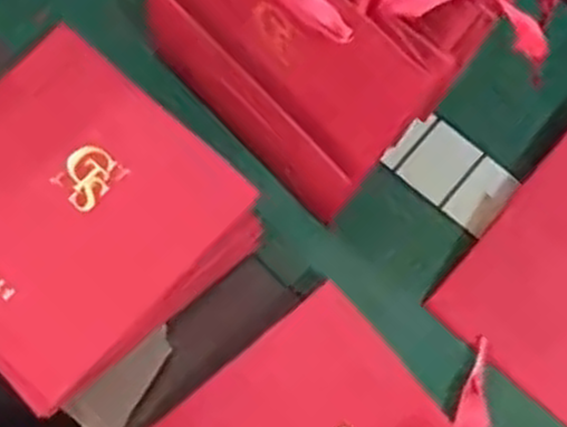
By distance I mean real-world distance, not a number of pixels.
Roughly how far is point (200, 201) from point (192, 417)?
10.5 centimetres

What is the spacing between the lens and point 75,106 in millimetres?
409

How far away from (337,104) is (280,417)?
0.152 m

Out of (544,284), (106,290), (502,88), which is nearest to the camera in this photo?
(106,290)

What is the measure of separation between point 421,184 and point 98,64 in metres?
0.179

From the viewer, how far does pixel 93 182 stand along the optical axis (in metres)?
0.400

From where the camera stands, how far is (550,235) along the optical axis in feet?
1.388

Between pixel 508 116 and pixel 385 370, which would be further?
pixel 508 116

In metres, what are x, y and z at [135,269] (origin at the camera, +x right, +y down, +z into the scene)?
(-0.069, 0.026, 0.385)

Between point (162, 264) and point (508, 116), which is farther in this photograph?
point (508, 116)

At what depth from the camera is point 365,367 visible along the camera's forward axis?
0.400 m

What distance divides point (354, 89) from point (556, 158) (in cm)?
12.0

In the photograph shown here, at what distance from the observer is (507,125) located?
520 mm

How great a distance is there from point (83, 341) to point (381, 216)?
165 millimetres

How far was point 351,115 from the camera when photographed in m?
0.381

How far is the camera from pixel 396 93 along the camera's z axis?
375 mm

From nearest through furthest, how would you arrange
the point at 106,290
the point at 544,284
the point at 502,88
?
the point at 106,290
the point at 544,284
the point at 502,88

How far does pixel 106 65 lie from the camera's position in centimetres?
41.8

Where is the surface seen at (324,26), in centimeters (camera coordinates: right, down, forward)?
(1.7, -7.6, 33.9)

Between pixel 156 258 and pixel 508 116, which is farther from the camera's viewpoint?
pixel 508 116

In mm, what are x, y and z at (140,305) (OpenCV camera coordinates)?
(-66, 43, 380)

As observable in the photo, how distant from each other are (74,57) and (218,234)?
11.9cm

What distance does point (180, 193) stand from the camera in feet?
1.310
